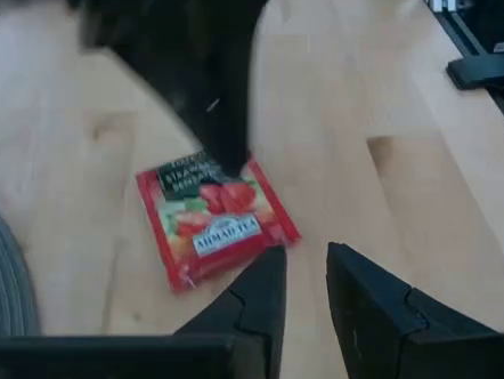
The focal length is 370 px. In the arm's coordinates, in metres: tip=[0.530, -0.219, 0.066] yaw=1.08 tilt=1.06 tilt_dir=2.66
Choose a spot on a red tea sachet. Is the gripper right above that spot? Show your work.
Red tea sachet: pixel (214, 218)
Where the gripper would land: (294, 330)
Gap right in the picture ≈ -0.039 m
Gap up in the picture ≈ 0.056 m
Picture right, in the arm's axes = (cos(yaw), sin(yaw)) = (cos(1.08), sin(1.08)) = (0.471, 0.882)
Picture up, in the arm's axes = (-sin(yaw), cos(yaw)) = (-0.882, 0.471)
Move = gap right × picture right + gap up × picture up = -0.039 × (0.471, 0.882) + 0.056 × (-0.882, 0.471) = (-0.068, -0.008) m
Goal = tip + move = (0.530, -0.219) + (-0.068, -0.008) = (0.462, -0.227) m
Length of the move = √((-0.068)² + (-0.008)²) = 0.068 m
Lined up (within 0.02 m)? 0.068 ≥ 0.02, so no
